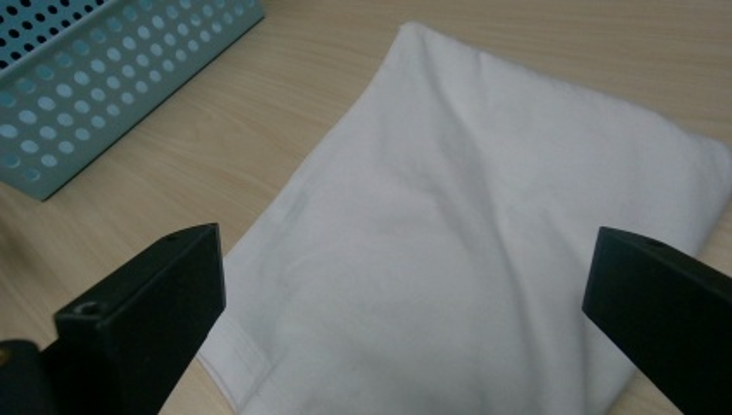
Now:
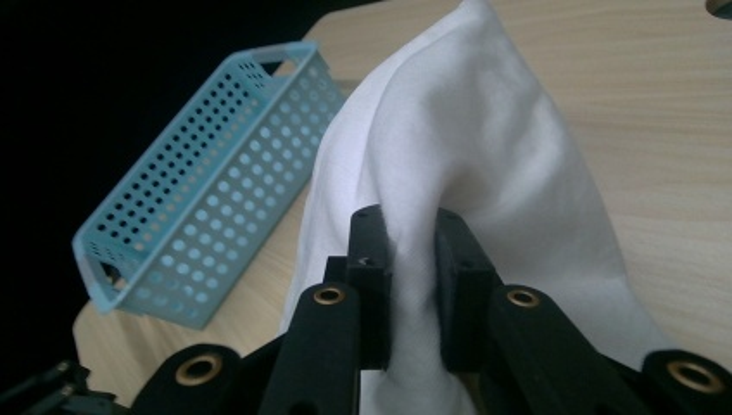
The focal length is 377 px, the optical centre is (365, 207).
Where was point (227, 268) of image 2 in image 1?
[88, 135]
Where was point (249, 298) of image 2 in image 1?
[112, 171]
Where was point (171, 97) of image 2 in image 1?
out of view
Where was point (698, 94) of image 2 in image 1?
[557, 30]
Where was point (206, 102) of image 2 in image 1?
out of view
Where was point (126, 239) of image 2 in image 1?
out of view
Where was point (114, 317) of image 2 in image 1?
out of view
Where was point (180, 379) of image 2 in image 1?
on the gripper
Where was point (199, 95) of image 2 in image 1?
out of view
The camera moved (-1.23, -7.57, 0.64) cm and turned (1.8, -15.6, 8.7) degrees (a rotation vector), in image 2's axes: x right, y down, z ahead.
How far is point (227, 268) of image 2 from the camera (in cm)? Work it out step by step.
Same point in image 1: (88, 135)
Lens distortion: small
Without the rotation = (88, 135) rotated by (-1.8, 15.6, -8.7) degrees = (217, 186)
Shift in y = 186 - 268 = -82 px
Pixels from centre = 186 - 207 = -21 px
Depth = (focal length × move down - pixels from centre × move ahead) / shift = (377 × (-7.57) - (-21) × 0.64) / (-82) = (-2853.89 - (-13.44)) / (-82) = -2840.45 / (-82) = 34.6 cm
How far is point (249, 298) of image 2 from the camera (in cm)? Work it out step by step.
Same point in image 1: (112, 171)
Lens distortion: small
Without the rotation = (112, 171) rotated by (-1.8, 15.6, -8.7) degrees = (239, 213)
Shift in y = 213 - 298 = -85 px
Pixels from centre = 213 - 207 = 6 px
Depth = (focal length × move down - pixels from centre × move ahead) / shift = (377 × (-7.57) - 6 × 0.64) / (-85) = (-2853.89 - 3.84) / (-85) = -2857.73 / (-85) = 33.6 cm
